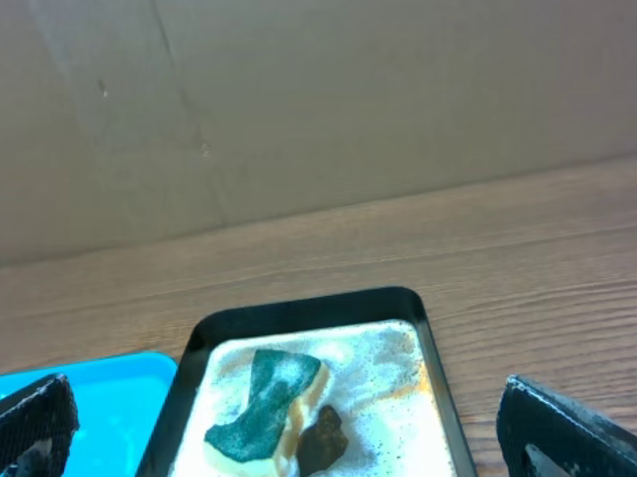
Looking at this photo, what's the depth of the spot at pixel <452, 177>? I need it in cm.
61.0 cm.
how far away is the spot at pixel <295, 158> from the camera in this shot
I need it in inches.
23.6 in.
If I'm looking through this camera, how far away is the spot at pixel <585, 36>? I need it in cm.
52.8 cm.
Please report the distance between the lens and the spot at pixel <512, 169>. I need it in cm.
60.5 cm.
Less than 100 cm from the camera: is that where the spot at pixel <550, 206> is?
Yep.
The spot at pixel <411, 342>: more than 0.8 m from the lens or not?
Nope.
